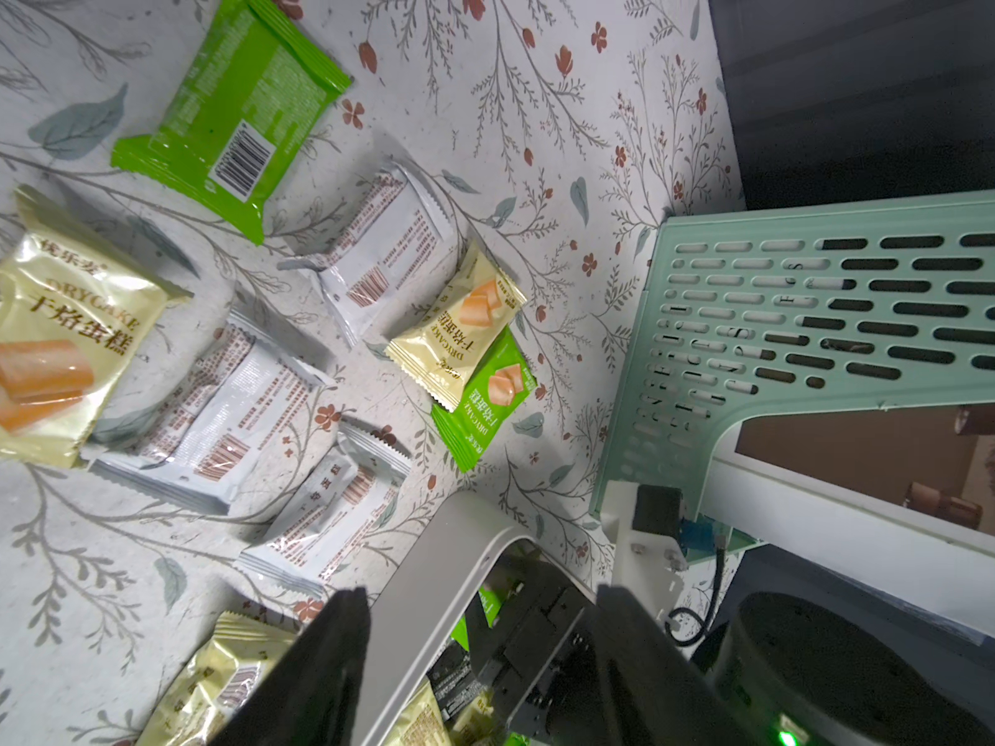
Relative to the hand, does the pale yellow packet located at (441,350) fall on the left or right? Left
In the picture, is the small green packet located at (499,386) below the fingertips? No
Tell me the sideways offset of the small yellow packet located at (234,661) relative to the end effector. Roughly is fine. Left: 11 cm
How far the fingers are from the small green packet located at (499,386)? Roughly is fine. Approx. 18 cm
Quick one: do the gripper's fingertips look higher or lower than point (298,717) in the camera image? Higher
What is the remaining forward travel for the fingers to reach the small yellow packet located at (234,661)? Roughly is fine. Approx. 5 cm
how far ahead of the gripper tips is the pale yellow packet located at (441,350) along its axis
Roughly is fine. Approx. 15 cm
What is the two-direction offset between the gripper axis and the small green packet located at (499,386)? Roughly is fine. Right: 2 cm, down: 4 cm
